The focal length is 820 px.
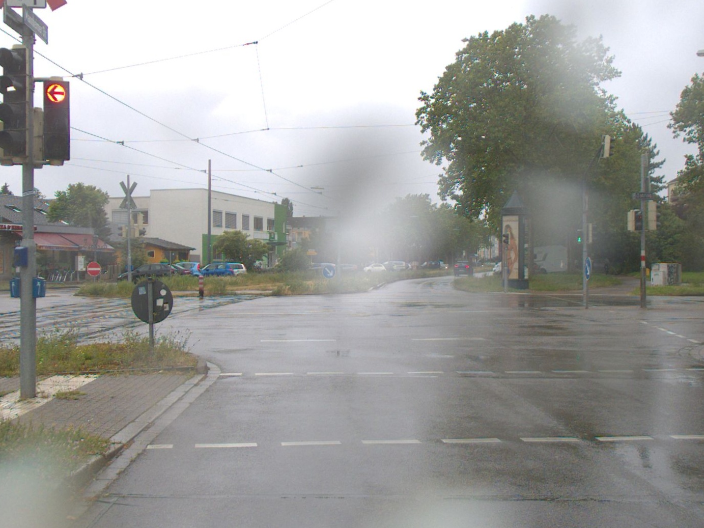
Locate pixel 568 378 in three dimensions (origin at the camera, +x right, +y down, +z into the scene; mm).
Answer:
(2801, 1410, 10749)

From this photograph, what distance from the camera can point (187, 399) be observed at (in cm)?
887

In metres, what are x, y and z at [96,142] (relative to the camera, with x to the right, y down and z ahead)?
(-2.83, -1.28, 9.02)

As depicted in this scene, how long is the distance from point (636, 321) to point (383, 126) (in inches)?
533

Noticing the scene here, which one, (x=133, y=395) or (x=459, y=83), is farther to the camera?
(x=459, y=83)

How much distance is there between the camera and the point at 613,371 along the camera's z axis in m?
11.4

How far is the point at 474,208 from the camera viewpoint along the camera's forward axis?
57.5 m

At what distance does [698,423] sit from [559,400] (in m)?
1.49

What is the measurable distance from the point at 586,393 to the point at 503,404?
149 cm

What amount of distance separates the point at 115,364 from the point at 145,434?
3.96m

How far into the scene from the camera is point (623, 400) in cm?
910

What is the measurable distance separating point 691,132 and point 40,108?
1612 inches

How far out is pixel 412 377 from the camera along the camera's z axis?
10540mm

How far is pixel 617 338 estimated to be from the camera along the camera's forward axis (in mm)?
16170

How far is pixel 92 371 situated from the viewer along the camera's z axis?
34.4 ft

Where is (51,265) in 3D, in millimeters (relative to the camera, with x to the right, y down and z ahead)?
(-23484, 116, 63484)

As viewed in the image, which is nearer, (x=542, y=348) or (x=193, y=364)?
(x=193, y=364)

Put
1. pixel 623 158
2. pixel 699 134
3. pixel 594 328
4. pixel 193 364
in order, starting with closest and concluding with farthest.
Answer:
pixel 193 364 → pixel 594 328 → pixel 699 134 → pixel 623 158

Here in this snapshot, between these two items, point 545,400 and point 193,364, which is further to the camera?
point 193,364

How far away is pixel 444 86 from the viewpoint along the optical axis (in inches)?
2030

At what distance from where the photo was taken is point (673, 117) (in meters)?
42.0

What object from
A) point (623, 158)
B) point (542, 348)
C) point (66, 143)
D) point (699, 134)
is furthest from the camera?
point (623, 158)

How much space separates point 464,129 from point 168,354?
138 ft
